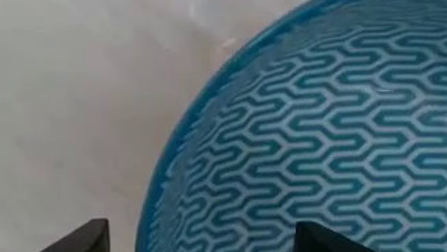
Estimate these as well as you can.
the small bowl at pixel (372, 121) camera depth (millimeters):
123
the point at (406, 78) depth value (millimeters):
122
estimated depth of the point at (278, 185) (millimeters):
122
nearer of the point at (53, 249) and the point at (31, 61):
point at (53, 249)
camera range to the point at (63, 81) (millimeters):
135
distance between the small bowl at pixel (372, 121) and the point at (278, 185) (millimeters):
29
